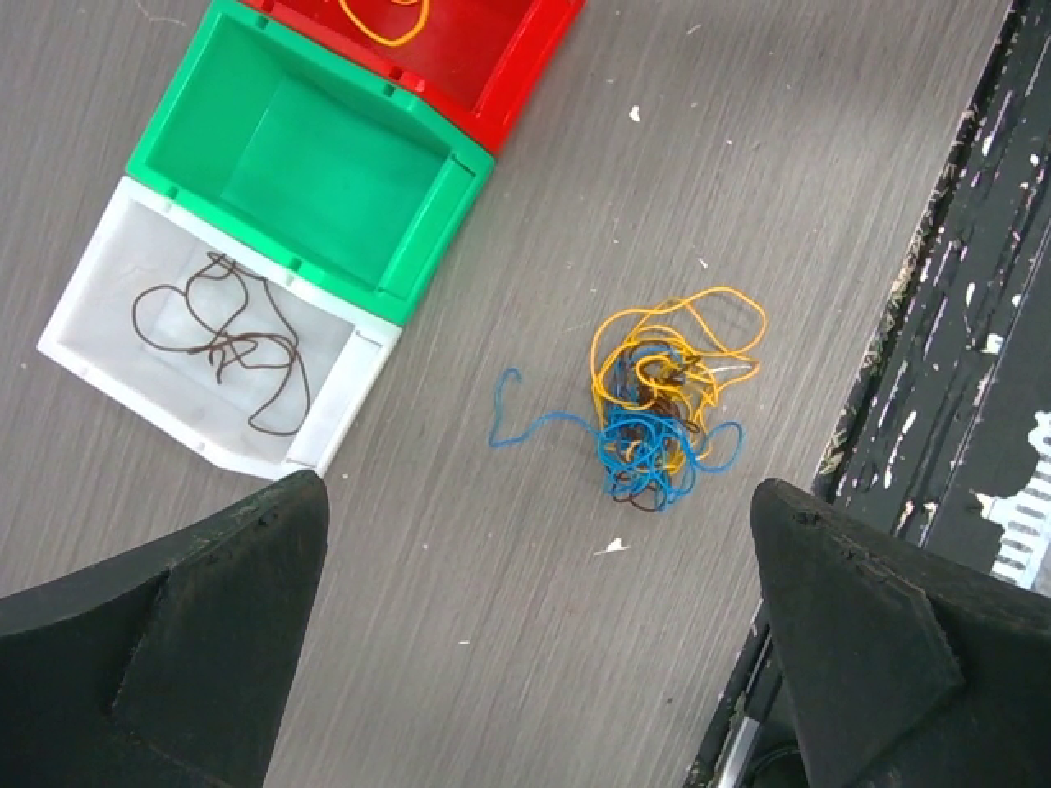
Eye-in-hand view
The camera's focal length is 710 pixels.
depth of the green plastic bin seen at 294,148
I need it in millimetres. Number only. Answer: 483
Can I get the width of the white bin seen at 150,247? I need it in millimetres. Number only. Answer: 119
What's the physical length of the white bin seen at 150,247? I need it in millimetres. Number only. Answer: 186
